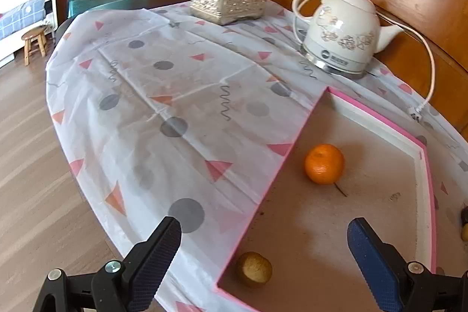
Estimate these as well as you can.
Query: Please report the distance between the lens and the orange @ (324, 161).
Result: The orange @ (324, 161) lies at roughly 0.208 metres from the camera.
Query: Please report the distance between the lens and the teapot.
Result: The teapot lies at roughly 0.364 metres from the camera.
Query: Please report the distance between the lens and the pink-rimmed tray.
Result: The pink-rimmed tray lies at roughly 0.157 metres from the camera.
Query: Please report the distance between the lens and the small yellow-brown fruit @ (253, 269).
Result: The small yellow-brown fruit @ (253, 269) lies at roughly 0.139 metres from the camera.
